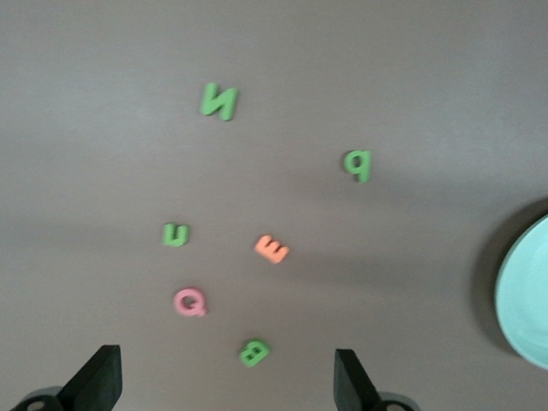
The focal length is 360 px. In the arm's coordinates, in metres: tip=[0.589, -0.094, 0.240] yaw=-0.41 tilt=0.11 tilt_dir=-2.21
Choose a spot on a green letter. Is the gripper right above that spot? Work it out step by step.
Green letter: at (214, 102)
Spot straight below the gripper: (247, 243)
Gap right in the picture: about -0.030 m
Gap up in the picture: about 0.147 m
Picture right, in the arm's axes = (cos(yaw), sin(yaw)) = (cos(-0.41), sin(-0.41)) = (0.917, -0.399)
Picture up, in the arm's axes = (-sin(yaw), cos(yaw)) = (0.399, 0.917)
Move = gap right * picture right + gap up * picture up = -0.030 * (0.917, -0.399) + 0.147 * (0.399, 0.917) = (0.031, 0.147) m
Goal = tip + move = (0.589, -0.094) + (0.031, 0.147) = (0.620, 0.053) m
Length of the move = sqrt(0.031^2 + 0.147^2) = 0.150 m
Lined up (within 0.02 m)? 0.150 >= 0.02, so no
